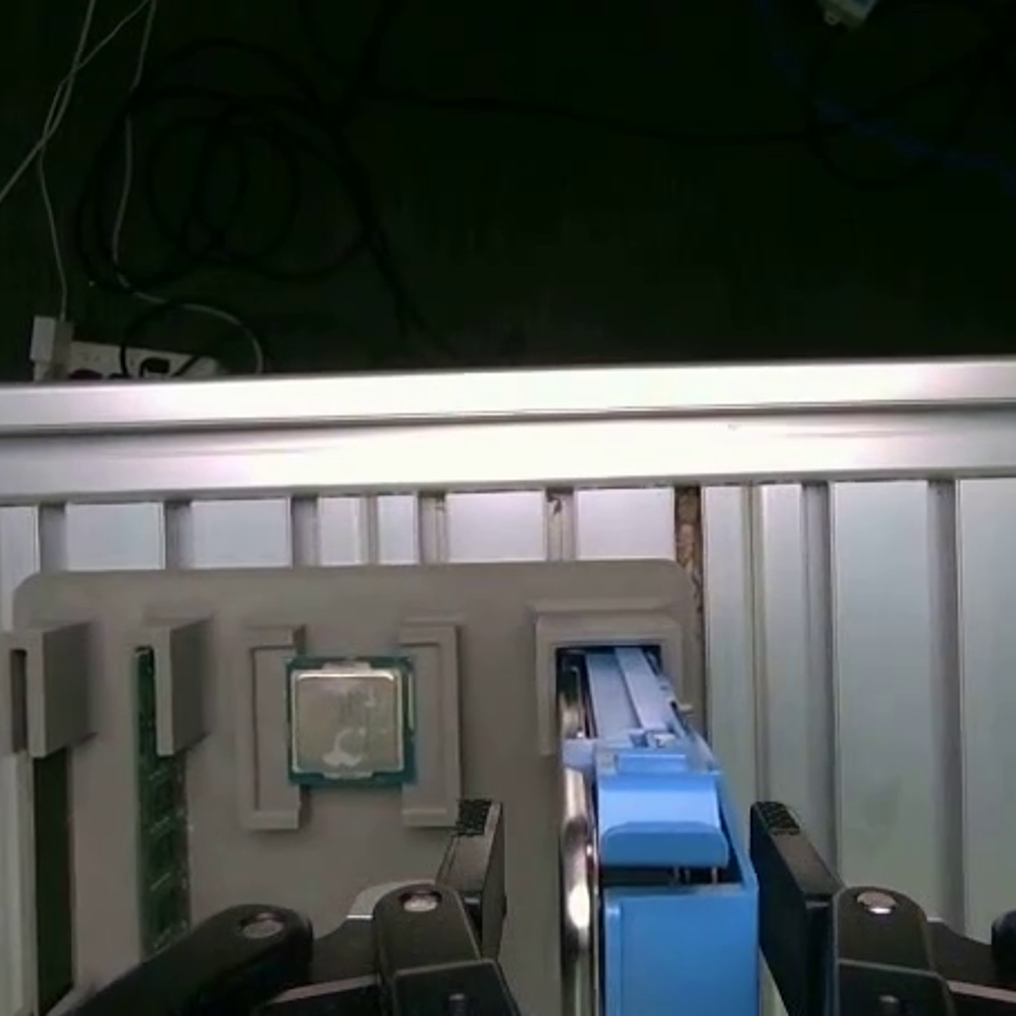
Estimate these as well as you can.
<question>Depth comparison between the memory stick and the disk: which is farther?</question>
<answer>The memory stick.</answer>
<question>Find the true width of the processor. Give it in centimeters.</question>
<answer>About 3.6 cm.</answer>
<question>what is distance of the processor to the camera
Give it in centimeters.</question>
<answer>About 25.5 cm.</answer>
